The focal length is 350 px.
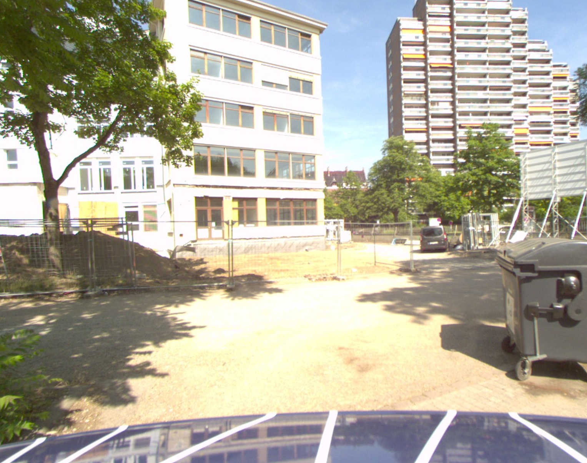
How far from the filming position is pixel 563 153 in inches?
839

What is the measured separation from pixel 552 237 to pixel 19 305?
27887mm

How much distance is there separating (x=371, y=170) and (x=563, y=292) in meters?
42.2

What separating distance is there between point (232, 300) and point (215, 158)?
27827mm

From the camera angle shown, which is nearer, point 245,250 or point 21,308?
point 21,308

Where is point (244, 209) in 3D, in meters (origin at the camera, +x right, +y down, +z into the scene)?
(-3.91, -1.88, 30.43)

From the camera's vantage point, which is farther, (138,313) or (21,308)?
(21,308)

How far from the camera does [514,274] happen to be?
315 centimetres

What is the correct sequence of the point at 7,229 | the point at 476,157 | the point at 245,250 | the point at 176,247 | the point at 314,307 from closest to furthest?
the point at 314,307
the point at 7,229
the point at 176,247
the point at 245,250
the point at 476,157

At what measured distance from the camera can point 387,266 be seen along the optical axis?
16.7 meters

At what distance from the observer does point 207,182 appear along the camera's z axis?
28944mm

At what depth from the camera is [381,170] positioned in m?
41.6

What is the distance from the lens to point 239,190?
3024cm

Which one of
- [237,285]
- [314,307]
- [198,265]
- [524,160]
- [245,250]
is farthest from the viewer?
[245,250]

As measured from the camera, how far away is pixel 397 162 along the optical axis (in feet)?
134

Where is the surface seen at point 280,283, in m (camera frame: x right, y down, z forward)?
(-0.34, 1.75, 11.77)

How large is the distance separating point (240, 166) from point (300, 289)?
89.6 feet

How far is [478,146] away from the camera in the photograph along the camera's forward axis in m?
29.9

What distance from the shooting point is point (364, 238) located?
42496 mm

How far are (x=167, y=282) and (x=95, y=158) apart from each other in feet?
85.9

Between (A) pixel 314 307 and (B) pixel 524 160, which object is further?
(B) pixel 524 160

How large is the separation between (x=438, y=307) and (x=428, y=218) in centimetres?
7368

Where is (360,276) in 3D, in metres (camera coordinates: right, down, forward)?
(2.54, 1.69, 12.71)
